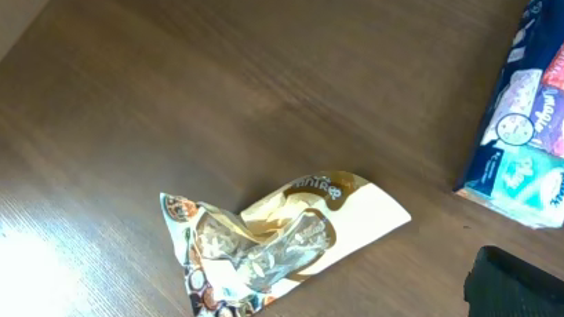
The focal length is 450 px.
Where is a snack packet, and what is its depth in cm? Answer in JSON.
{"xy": [250, 254], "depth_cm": 39.2}
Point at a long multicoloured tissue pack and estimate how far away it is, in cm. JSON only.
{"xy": [520, 179], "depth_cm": 35.1}
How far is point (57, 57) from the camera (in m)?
0.557
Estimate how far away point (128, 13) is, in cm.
55.2
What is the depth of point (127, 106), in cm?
51.5
